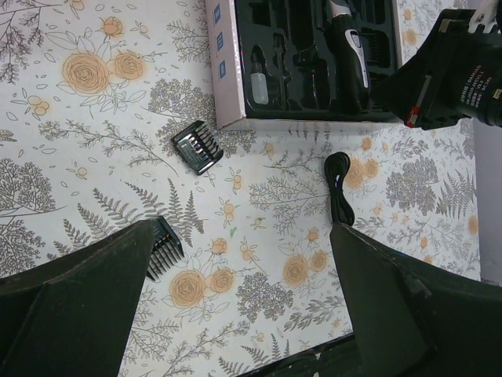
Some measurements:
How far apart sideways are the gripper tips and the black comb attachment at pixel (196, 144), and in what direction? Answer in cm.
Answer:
5.2 cm to the left
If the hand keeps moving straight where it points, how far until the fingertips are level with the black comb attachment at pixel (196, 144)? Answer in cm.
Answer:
approximately 16.8 cm
